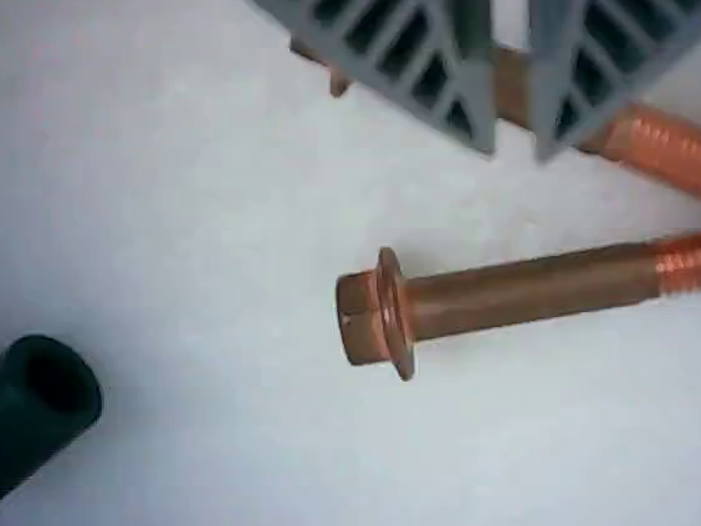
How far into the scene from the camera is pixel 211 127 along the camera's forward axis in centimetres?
22.4

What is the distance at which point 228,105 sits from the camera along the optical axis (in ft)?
0.739

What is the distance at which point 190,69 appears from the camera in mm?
223

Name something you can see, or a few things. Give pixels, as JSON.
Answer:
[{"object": "black sleeve", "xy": [11, 423]}]

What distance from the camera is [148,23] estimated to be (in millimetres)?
220

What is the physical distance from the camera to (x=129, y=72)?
221 mm

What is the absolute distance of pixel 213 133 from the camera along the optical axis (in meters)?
0.224

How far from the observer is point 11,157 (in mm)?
219
